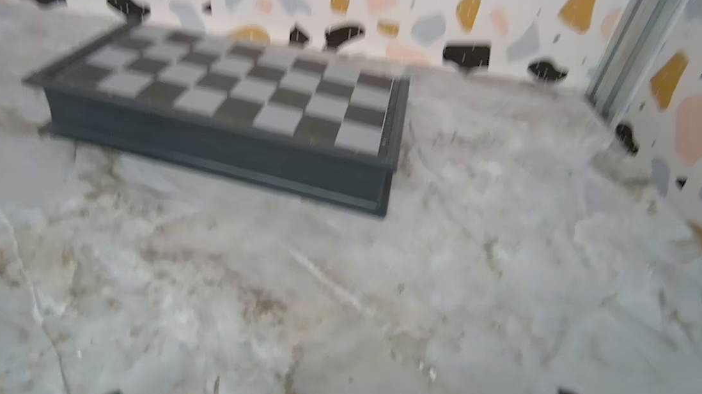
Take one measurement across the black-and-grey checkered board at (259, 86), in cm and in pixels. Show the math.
Physical size: about 22.1 cm
Edge pixels: (98, 48), (386, 117)
Size in the image = sqrt((386 - 98)^2 + (117 - 48)^2) = 296 px
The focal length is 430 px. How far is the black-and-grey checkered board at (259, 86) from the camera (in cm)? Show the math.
Depth = focal length * physical size / size in the image = 430 * 22.1 / 296 = 32.1 cm
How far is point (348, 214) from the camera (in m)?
0.28
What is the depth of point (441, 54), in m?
0.51
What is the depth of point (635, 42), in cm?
47.3
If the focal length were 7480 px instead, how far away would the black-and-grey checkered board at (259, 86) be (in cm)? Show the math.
Depth = focal length * physical size / size in the image = 7480 * 22.1 / 296 = 558.5 cm
